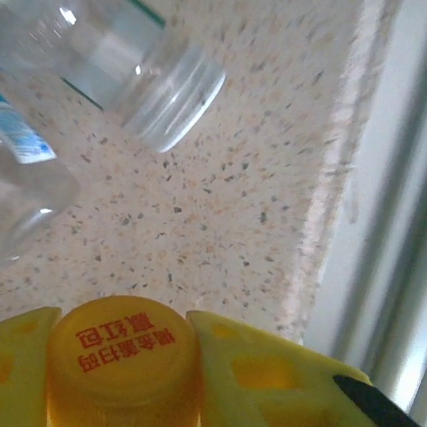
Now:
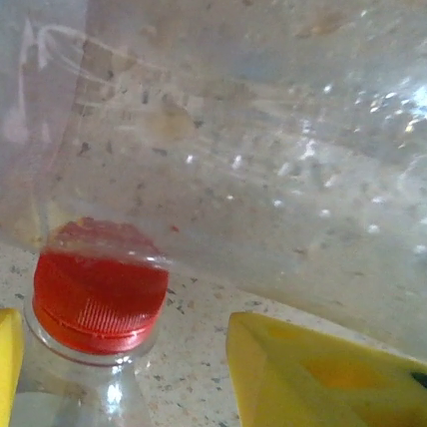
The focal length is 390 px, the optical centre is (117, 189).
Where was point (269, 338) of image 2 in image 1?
on the gripper
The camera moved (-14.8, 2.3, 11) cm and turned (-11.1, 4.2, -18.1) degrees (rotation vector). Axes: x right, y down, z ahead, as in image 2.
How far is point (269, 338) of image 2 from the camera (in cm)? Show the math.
Same point in image 1: it moves with the camera, so can't triangulate
Estimated depth ≈ 7.5 cm
